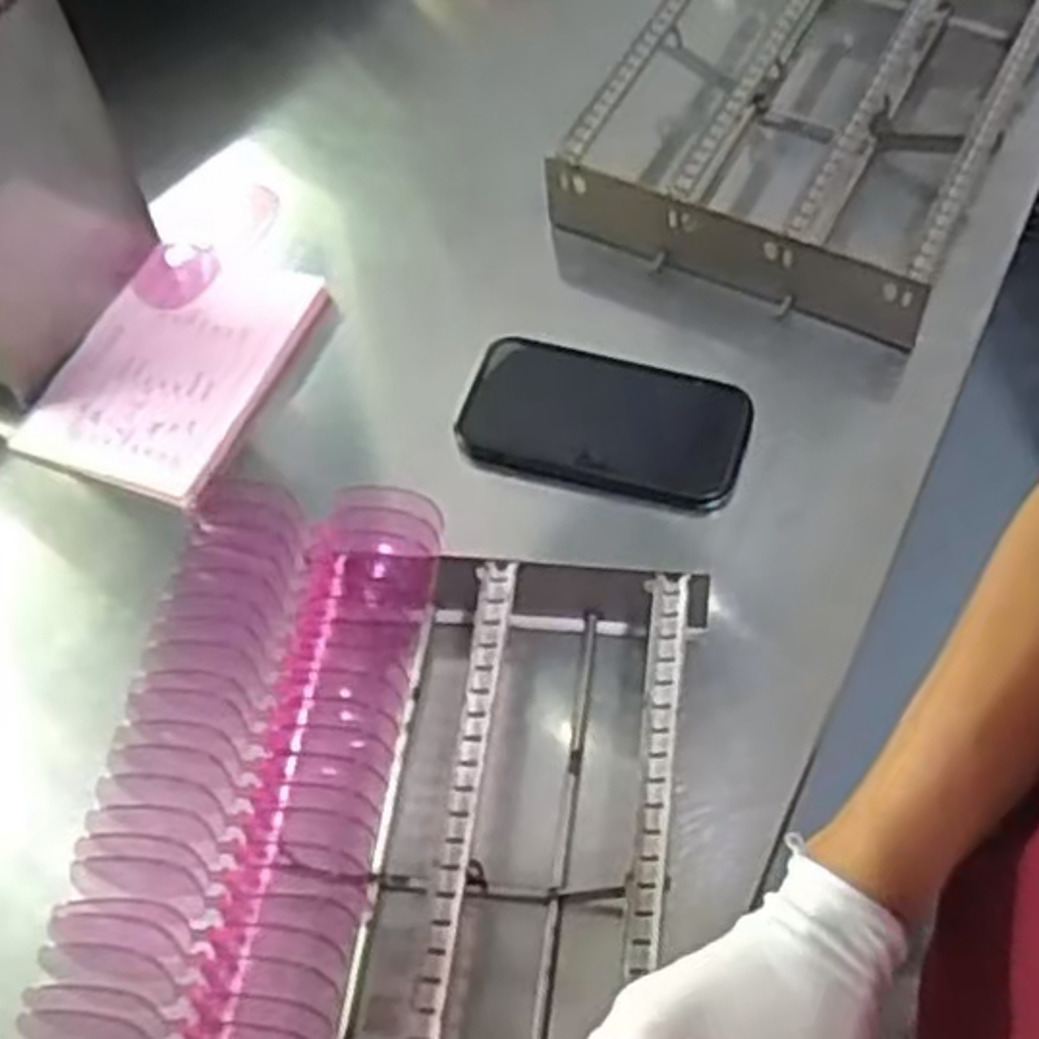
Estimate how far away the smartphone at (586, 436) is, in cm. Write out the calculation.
Edges: (466, 395), (744, 459)
True size parallel to the image plane ≈ 16.7 cm
Size in the image = √((744 − 466)² + (459 − 395)²) = 285 px
Focal length ≈ 1250 px
Distance = focal length × true size / size in the image = 1250 × 16.7 / 285 = 73.2 cm
